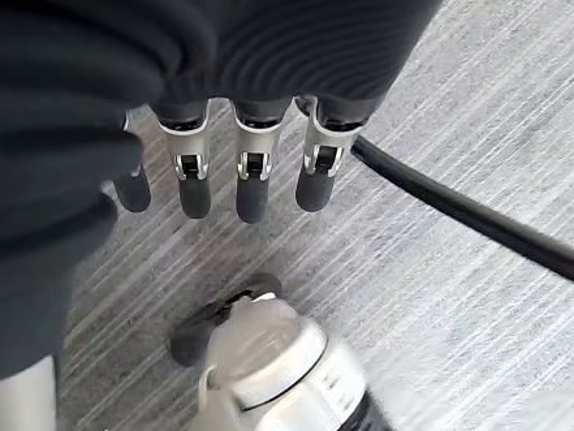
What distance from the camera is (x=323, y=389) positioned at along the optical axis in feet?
0.772

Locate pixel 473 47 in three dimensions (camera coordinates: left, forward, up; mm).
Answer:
(-238, 617, 216)

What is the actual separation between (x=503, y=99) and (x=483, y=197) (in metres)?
0.129

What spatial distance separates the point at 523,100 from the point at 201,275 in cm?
49.2

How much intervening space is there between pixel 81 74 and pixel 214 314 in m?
0.515

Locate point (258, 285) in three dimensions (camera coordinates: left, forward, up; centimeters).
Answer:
(4.0, 57.9, -10.1)

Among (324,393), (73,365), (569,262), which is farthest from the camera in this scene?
(73,365)

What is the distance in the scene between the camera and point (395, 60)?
0.098 m

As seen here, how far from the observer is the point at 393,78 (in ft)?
0.368

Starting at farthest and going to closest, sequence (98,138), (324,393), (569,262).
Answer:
(324,393), (569,262), (98,138)

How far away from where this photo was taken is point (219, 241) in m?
0.565

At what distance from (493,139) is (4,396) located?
0.664 meters

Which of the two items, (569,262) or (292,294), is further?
(292,294)

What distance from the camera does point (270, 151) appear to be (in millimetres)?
185

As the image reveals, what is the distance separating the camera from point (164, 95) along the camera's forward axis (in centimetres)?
8.6

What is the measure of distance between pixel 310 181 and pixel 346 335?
45.5 centimetres

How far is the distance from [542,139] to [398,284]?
0.269 m

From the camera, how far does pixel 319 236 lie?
587 millimetres

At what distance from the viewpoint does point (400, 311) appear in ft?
1.997

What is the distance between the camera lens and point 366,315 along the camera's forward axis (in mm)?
601

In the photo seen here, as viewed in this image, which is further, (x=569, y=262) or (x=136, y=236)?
(x=136, y=236)

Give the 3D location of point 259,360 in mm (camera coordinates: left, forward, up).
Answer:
(16, 245, -89)
